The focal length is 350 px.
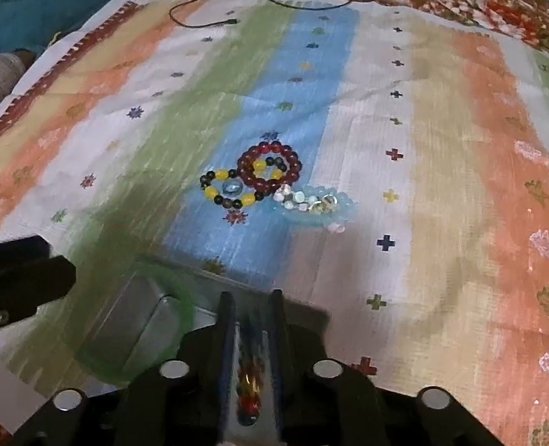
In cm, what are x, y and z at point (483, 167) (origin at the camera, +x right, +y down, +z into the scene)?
(24.3, -6.3, 34.6)

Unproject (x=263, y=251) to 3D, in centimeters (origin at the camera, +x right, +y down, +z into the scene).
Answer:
(-1.0, 2.5, 30.6)

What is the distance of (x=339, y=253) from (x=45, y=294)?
0.781 feet

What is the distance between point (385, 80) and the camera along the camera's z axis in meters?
0.45

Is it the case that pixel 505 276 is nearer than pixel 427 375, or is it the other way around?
pixel 427 375

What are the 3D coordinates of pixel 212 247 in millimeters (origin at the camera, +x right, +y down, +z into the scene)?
(-56, 22, 309)

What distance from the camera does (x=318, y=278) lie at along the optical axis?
0.29 meters

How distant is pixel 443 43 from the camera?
20.58 inches

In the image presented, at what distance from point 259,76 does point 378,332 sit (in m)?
0.37

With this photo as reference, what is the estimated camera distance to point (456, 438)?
0.179 feet

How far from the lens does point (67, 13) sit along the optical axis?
61.1 cm

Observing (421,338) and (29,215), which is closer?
(421,338)

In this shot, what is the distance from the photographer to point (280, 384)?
76 mm

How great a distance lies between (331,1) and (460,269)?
2.044ft

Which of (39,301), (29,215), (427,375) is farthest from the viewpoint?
(29,215)

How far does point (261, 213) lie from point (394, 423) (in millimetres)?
272

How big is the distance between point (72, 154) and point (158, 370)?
41.2 centimetres

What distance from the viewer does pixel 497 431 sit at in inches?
7.65

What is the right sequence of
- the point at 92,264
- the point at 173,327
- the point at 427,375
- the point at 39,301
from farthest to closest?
the point at 92,264, the point at 173,327, the point at 427,375, the point at 39,301

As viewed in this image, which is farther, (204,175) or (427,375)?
(204,175)

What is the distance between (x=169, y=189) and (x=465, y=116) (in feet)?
1.25

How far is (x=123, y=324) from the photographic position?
24.8 cm

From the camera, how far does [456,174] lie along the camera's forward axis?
1.121 feet
